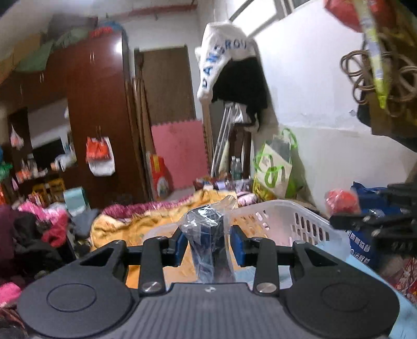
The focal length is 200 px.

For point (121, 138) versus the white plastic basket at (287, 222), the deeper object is point (121, 138).
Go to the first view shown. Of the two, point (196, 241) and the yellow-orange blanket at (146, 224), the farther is the yellow-orange blanket at (146, 224).
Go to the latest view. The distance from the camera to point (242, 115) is 1312 millimeters.
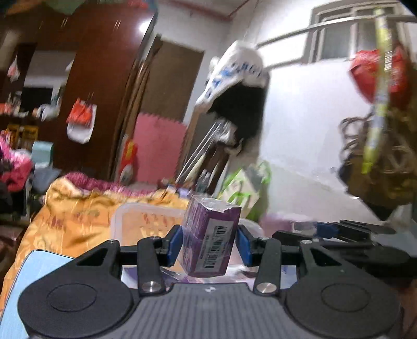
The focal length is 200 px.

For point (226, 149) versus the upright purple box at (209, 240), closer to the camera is the upright purple box at (209, 240).
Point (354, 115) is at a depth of 646 millimeters.
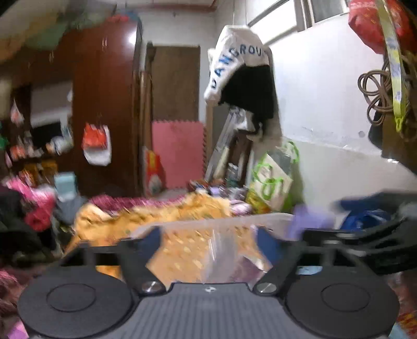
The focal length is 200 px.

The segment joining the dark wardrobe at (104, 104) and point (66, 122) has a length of 868 millimeters.
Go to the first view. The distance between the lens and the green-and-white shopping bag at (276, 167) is 979 millimeters.
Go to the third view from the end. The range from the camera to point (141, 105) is 2333 millimeters.
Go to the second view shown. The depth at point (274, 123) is 1173 millimeters.
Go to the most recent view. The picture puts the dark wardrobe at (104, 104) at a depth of 1852 millimeters.
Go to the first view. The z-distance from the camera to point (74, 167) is 1988 millimeters.
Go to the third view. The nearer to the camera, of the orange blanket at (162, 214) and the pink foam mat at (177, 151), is the orange blanket.
